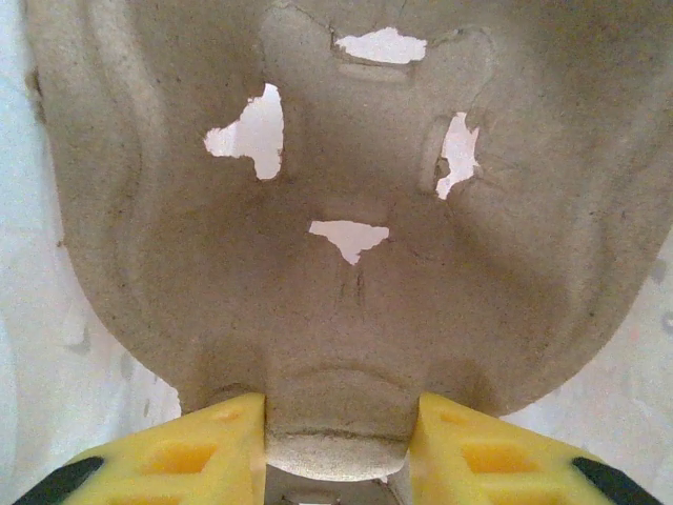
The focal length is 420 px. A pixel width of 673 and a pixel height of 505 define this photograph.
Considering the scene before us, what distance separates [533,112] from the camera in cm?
8.2

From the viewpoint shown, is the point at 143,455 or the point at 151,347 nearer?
the point at 143,455

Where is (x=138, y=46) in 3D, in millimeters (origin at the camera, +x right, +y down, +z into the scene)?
(-34, -36, 71)

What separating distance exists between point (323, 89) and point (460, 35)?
29 millimetres

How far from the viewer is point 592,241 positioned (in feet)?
0.26

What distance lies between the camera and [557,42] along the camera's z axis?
7.5 centimetres

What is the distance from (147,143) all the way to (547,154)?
0.08m

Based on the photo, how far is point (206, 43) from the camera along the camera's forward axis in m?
0.08

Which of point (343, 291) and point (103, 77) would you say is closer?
point (103, 77)

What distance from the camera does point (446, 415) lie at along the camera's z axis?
7.9 centimetres

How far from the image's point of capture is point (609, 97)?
2.89 inches

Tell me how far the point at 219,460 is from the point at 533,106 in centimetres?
8.6

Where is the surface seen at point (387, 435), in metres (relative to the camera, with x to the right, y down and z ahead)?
(0.010, 0.037, 0.085)

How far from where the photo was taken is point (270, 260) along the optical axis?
0.10 metres

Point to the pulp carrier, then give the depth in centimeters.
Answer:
(347, 296), 9.4 centimeters

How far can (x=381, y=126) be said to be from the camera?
89 millimetres
